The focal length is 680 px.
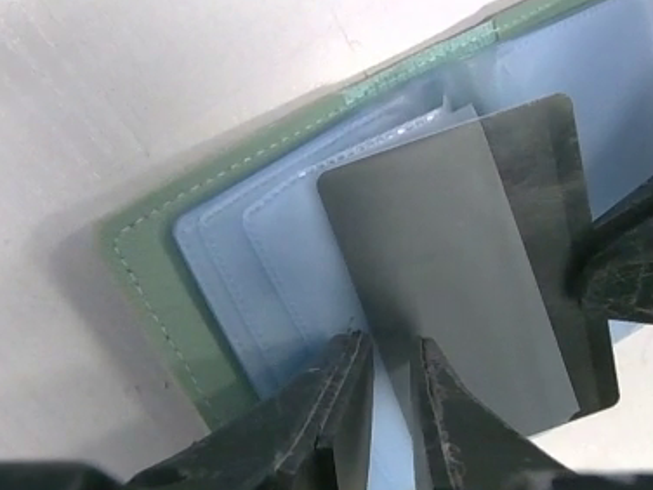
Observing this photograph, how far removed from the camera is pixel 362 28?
145 millimetres

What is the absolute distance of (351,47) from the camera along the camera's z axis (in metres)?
0.145

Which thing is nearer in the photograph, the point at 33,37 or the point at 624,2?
the point at 33,37

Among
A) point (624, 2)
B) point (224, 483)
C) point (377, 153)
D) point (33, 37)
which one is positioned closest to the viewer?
point (224, 483)

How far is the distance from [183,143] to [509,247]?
2.81 inches

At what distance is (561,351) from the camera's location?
0.157 metres

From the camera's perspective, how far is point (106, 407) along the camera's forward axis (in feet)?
0.443

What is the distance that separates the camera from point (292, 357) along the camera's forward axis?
0.142 metres

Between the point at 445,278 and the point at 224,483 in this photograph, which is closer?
the point at 224,483

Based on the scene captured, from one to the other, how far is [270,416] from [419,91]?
8.2 centimetres

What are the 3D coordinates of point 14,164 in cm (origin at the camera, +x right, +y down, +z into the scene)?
(-5.2, -1.4, 12.0)

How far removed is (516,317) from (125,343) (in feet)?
0.275

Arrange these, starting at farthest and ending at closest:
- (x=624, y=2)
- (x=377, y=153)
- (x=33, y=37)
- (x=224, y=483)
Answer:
(x=624, y=2) → (x=377, y=153) → (x=33, y=37) → (x=224, y=483)

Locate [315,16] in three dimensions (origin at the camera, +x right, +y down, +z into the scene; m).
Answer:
(-0.002, -0.046, 0.140)

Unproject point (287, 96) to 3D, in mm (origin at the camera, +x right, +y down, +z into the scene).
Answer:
(-8, -30, 140)

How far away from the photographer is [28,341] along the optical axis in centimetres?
12.7

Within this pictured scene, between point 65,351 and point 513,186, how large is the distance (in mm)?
95

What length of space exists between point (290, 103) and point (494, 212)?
48 millimetres

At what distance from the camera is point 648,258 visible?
13.5cm

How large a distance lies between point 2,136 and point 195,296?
41mm

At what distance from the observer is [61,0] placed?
11.9 cm

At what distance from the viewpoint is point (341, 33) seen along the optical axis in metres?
0.143

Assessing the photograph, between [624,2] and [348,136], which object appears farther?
[624,2]
